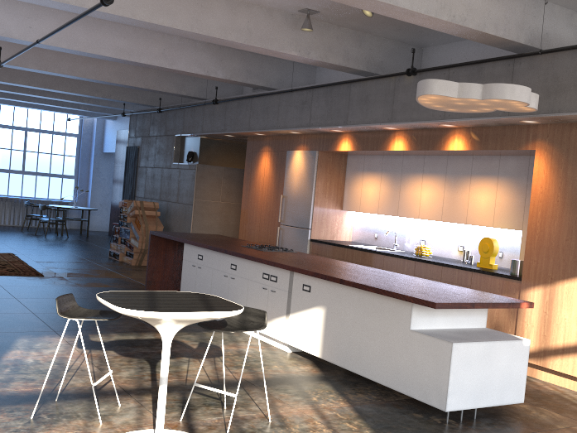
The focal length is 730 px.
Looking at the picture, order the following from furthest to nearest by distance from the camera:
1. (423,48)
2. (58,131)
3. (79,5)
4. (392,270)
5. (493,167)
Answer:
(58,131)
(423,48)
(392,270)
(493,167)
(79,5)

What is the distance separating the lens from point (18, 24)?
10.6 m

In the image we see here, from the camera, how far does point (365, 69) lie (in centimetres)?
993

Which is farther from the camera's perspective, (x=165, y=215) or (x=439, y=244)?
(x=165, y=215)

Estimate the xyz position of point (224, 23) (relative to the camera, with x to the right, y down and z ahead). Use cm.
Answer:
(-75, -229, 891)

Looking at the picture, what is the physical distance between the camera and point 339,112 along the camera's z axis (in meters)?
10.2

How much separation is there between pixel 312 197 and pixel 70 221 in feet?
47.2

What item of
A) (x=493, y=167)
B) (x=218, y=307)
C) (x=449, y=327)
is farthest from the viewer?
(x=493, y=167)

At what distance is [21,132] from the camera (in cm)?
2331

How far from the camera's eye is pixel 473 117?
791 cm

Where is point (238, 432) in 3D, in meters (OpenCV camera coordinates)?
(-0.34, 1.52, 5.17)

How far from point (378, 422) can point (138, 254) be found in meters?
10.3

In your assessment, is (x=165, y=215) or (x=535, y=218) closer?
(x=535, y=218)

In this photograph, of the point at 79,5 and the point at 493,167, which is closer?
the point at 79,5

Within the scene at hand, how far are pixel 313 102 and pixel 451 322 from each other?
536cm

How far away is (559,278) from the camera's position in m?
7.31

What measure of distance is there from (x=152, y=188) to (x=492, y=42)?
34.6 ft

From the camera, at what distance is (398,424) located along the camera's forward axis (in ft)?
18.4

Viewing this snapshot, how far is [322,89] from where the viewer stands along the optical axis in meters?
10.7

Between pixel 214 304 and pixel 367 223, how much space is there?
7.11 m

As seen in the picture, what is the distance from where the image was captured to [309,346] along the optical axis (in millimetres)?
7474

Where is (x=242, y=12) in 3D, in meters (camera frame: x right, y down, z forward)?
(-0.55, -2.45, 9.00)

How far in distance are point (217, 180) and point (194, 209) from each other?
2.45ft
